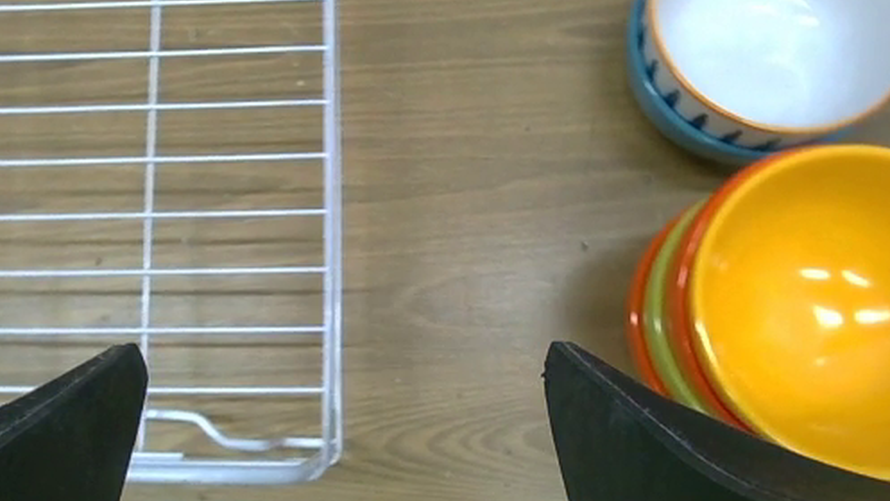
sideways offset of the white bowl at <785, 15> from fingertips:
8 inches to the right
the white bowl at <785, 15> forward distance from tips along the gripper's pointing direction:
9 inches
